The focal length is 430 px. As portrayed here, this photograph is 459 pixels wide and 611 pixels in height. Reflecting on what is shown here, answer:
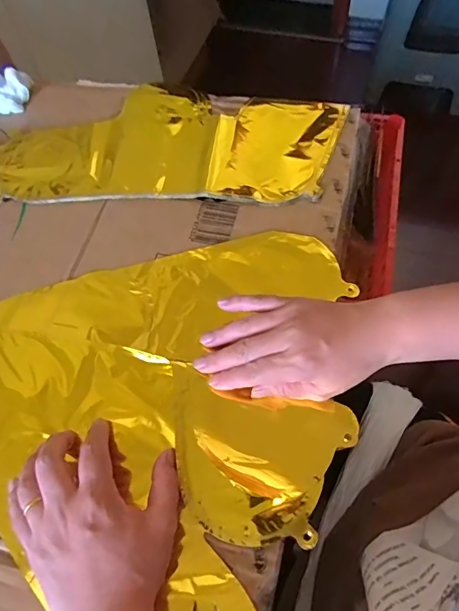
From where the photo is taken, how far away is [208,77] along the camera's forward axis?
1991 millimetres

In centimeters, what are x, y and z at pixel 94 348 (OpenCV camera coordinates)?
(-11.8, 3.9, 38.0)

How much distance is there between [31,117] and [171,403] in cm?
44.1

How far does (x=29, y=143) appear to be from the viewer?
1.720ft

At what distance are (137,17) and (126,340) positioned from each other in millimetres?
1531

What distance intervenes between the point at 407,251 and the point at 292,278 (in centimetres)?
112.9

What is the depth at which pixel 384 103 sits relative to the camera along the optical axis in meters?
1.740

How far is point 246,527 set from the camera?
30.9 cm

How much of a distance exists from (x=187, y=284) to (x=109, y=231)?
11.1 cm

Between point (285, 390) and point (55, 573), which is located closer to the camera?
point (55, 573)

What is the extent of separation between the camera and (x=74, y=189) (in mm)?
489

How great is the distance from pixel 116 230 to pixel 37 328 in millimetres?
131

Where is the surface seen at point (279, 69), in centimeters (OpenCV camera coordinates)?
(21.9, -101.3, 193.4)

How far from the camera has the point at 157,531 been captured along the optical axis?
286 mm

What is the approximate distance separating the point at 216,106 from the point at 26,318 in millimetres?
336

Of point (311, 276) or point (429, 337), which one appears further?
point (311, 276)

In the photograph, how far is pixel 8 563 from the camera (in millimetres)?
307

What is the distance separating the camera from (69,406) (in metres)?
0.359

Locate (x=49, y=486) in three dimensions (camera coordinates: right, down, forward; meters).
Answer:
(-0.122, 0.123, 0.289)

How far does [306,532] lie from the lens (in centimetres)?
30.4

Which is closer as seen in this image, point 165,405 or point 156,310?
point 165,405

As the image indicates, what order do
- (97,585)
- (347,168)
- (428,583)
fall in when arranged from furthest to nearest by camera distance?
(347,168)
(428,583)
(97,585)

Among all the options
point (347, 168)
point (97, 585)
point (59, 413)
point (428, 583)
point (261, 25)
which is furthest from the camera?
point (261, 25)
